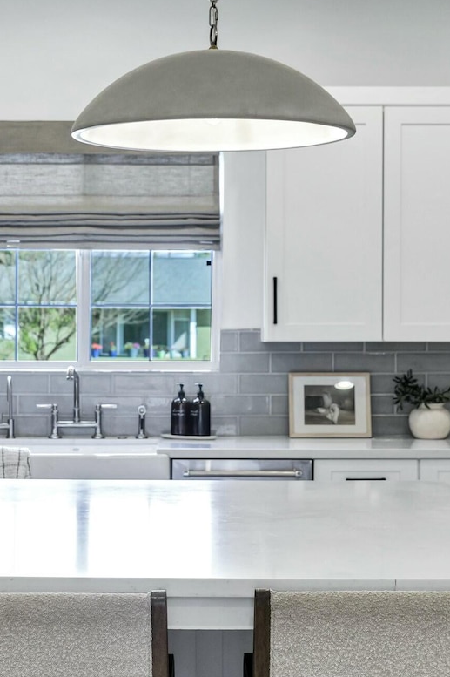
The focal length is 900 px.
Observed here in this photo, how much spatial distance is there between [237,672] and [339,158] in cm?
261

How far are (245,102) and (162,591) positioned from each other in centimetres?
102

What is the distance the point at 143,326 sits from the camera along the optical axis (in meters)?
4.75

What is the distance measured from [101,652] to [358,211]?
290cm

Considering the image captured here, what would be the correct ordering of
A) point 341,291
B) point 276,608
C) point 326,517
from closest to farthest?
point 276,608, point 326,517, point 341,291

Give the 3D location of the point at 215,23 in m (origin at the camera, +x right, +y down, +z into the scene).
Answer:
(-0.02, -0.77, 2.22)

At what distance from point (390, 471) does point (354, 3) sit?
236 cm

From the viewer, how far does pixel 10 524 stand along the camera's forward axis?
7.29ft

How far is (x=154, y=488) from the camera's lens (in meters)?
2.79

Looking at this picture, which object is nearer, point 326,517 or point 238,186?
point 326,517

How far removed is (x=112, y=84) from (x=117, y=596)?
1120mm

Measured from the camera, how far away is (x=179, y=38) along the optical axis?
180 inches

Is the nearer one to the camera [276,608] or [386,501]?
[276,608]

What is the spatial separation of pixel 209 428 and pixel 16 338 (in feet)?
3.78

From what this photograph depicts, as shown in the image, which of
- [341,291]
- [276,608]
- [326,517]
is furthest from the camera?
[341,291]

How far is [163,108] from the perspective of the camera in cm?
192

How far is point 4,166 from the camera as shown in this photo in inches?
179

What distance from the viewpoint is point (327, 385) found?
14.9ft

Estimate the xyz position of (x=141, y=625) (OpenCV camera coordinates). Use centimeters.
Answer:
(-16, 54, 169)

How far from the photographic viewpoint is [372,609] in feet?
5.51

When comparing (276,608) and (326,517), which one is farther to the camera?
(326,517)

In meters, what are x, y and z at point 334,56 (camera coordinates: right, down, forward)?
(0.55, -1.43, 4.61)

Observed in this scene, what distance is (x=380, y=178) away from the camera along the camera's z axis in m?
4.20
